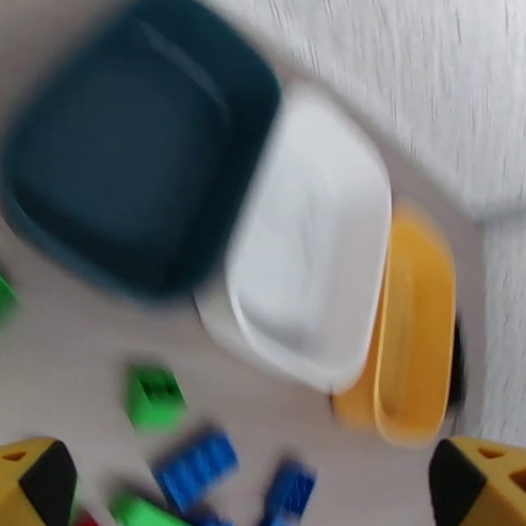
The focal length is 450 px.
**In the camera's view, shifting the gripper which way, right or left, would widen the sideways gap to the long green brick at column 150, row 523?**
right

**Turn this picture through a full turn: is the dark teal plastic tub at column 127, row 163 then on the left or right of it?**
left

